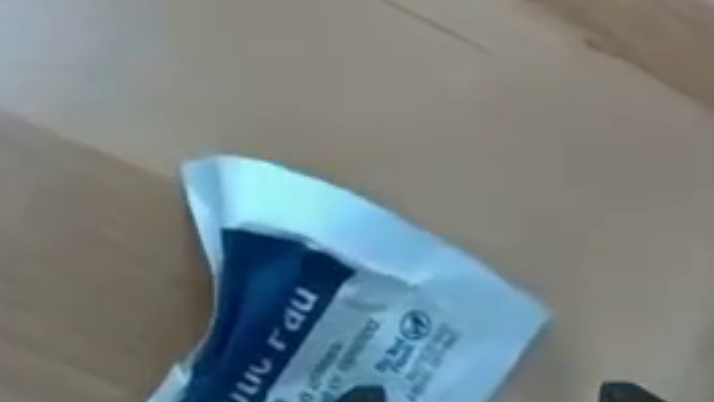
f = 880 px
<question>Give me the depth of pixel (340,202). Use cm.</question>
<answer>9.9 centimetres.</answer>
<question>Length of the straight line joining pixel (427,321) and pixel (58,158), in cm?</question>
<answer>4.5 centimetres.</answer>
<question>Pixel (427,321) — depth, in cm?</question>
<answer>10.5 centimetres.</answer>
